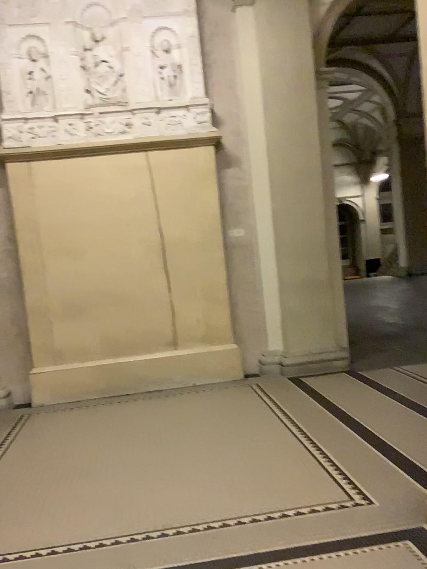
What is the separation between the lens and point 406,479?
12.0ft

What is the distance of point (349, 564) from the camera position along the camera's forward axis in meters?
2.77

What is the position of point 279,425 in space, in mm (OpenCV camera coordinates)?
(504, 1080, 4925)

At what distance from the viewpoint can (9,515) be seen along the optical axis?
3687 millimetres

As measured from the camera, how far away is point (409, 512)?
3.22 metres

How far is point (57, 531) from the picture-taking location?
11.2 ft

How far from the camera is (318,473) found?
3868 mm

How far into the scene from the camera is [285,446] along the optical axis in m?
4.43

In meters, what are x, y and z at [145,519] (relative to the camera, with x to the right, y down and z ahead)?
(-0.37, 1.27, 3.47)

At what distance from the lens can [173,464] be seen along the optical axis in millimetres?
4289

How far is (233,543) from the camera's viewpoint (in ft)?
10.1
